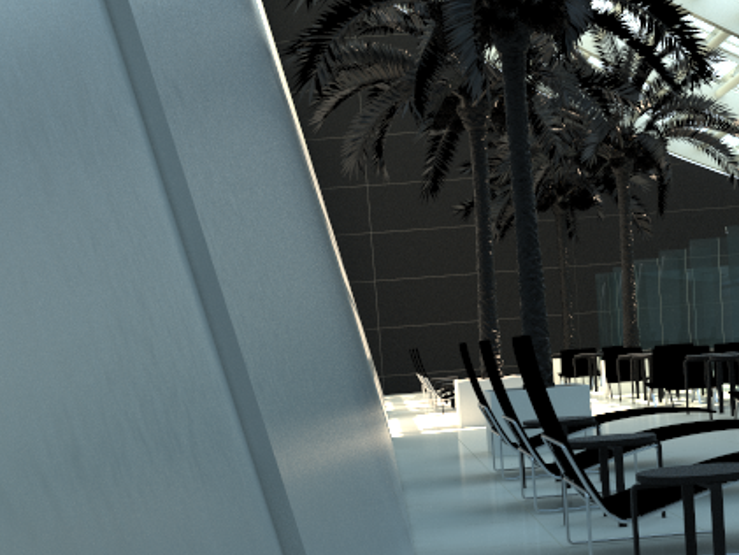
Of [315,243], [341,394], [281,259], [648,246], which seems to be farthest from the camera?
[648,246]

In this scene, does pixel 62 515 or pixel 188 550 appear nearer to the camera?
pixel 62 515

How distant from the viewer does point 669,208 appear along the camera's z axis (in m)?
40.6

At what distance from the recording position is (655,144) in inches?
1094

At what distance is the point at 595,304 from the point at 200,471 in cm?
3989

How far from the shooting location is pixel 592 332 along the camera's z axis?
133 feet

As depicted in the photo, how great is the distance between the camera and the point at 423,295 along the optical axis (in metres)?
40.5

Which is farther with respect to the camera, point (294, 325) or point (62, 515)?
point (294, 325)

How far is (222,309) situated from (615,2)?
1509 centimetres

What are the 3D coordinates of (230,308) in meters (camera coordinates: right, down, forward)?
(-0.13, 0.03, 1.46)

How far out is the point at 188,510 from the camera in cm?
93

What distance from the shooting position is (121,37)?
1432 mm

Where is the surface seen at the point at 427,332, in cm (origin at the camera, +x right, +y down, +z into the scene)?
(152, 147, 4044)

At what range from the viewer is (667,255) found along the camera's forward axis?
29.4 m

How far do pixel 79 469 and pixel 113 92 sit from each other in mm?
643

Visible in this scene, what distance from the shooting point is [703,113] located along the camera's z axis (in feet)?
92.3

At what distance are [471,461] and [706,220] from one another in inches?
1063

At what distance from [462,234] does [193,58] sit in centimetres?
3850

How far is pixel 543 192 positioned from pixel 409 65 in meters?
17.3

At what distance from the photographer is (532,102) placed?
70.2 ft

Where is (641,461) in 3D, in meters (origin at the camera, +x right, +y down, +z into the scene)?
(2.40, 1.60, 13.32)

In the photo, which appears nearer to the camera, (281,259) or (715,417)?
(281,259)

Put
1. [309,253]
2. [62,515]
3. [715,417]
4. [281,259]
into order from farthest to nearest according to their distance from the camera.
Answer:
[715,417]
[309,253]
[281,259]
[62,515]
